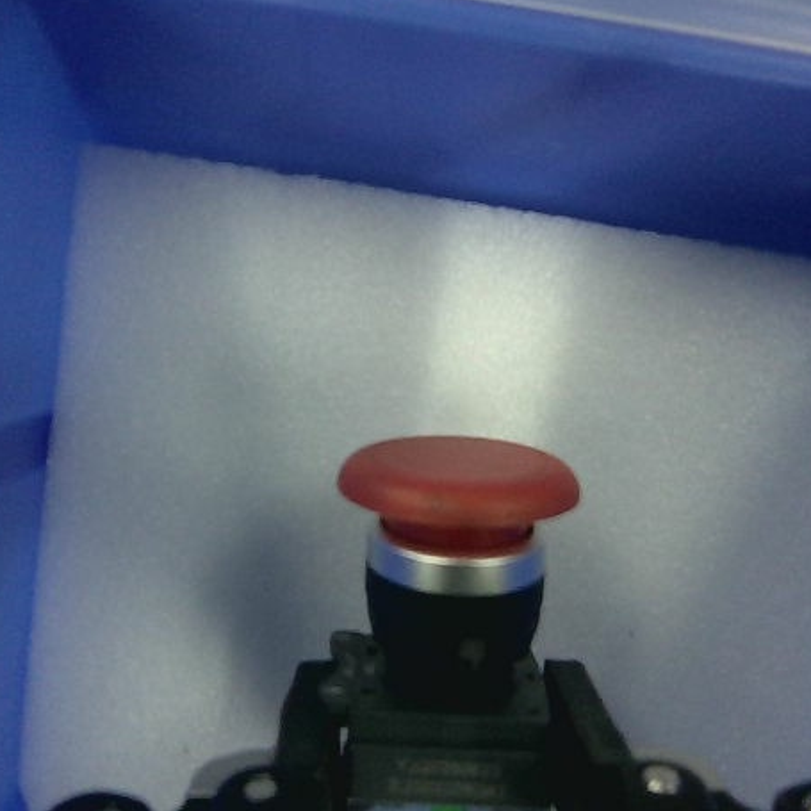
The distance from the gripper fingertips to the red-capped button at pixel (451,494) is what?
=> 0.054 m, roughly.
